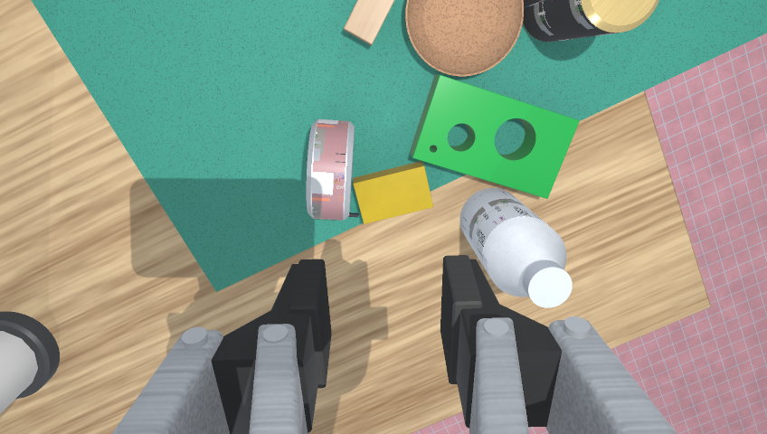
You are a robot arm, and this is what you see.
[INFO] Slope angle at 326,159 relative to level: 23 deg
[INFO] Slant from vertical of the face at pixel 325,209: 51 deg
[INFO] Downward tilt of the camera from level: 73 deg
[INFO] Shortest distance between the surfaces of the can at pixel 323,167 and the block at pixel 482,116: 5.3 cm
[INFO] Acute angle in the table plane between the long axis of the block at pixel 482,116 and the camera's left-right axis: 17 deg
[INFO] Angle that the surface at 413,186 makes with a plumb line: 90 deg
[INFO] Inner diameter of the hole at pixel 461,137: 2.5 cm
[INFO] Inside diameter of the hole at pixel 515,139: 3.7 cm
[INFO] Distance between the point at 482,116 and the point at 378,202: 12.0 cm
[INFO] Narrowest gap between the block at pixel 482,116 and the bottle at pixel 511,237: 0.8 cm
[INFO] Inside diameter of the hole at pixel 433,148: 0.7 cm
